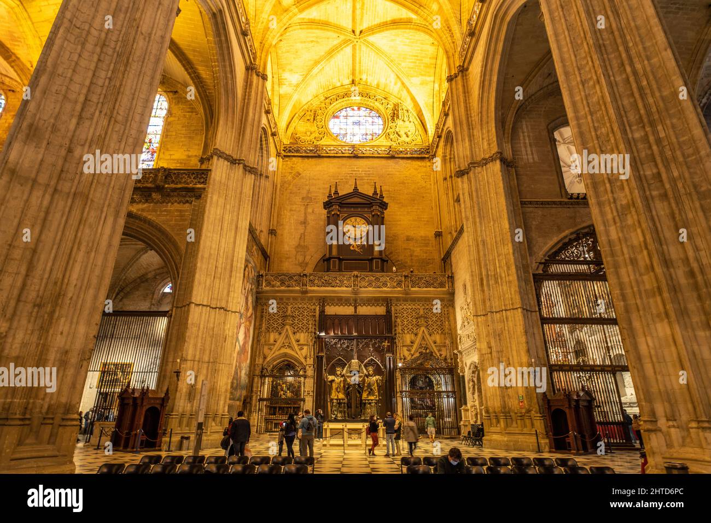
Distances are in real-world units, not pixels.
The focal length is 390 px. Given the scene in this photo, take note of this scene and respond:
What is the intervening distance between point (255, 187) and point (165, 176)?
16.1 feet

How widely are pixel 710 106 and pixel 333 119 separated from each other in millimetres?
18568

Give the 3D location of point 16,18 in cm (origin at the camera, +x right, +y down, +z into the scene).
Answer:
(-1139, -817, 1309)

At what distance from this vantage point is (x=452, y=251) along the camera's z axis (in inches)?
750

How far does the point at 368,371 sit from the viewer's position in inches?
673

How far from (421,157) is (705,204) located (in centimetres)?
1908

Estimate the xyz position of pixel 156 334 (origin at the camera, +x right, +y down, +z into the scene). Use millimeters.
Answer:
(-8607, 3173, 16891)

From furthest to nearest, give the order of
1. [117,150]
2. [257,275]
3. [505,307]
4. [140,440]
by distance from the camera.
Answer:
[257,275], [505,307], [140,440], [117,150]

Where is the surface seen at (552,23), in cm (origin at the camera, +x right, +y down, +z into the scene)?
(425, -516, 844)

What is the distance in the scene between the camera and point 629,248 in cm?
628

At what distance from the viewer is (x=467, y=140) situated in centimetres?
1474

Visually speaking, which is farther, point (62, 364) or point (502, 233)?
point (502, 233)

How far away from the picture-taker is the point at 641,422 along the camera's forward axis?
5.74 metres

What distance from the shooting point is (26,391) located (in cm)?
504

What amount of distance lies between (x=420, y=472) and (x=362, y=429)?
7.81m

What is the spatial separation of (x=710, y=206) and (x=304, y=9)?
61.7 feet

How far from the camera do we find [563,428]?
35.1 ft

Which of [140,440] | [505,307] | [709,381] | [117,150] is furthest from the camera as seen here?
[505,307]

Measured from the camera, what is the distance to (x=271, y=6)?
1723 centimetres

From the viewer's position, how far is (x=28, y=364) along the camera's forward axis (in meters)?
5.07

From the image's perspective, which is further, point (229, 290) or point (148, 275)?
point (148, 275)

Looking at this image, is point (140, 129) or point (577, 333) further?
point (577, 333)

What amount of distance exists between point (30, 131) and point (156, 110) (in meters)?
13.1
